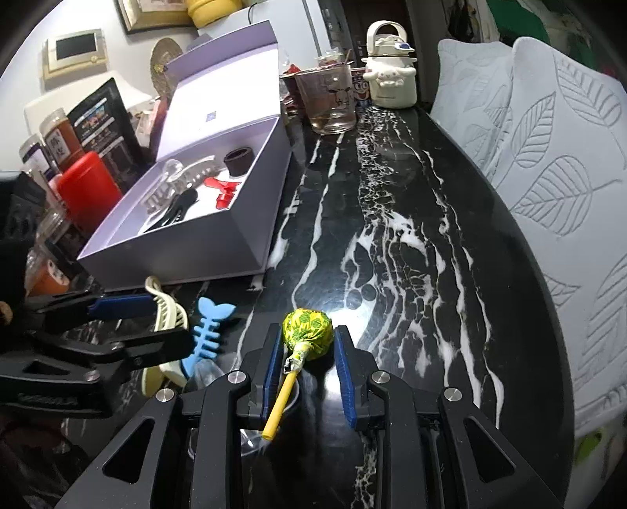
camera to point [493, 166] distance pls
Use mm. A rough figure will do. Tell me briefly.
The camera sees point [493, 166] at a depth of 260mm.

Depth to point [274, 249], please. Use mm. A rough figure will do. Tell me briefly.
The camera's distance to point [274, 249] comes out to 189mm.

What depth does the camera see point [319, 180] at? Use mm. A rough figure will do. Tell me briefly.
Along the camera's viewing axis, point [319, 180] is 243mm out.

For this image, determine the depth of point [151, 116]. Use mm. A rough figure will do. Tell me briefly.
From the viewpoint of this photo, point [151, 116] is 343mm away.

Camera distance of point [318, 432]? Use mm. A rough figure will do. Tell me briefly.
The distance from the camera to point [318, 432] is 98mm.

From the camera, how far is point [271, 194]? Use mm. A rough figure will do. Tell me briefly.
The picture puts point [271, 194] at a depth of 208mm.

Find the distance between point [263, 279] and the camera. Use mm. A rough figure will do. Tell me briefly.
From the lens, point [263, 279] is about 171mm away.

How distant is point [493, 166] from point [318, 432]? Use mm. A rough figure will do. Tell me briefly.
From point [318, 432] to point [493, 166] it is 395mm.

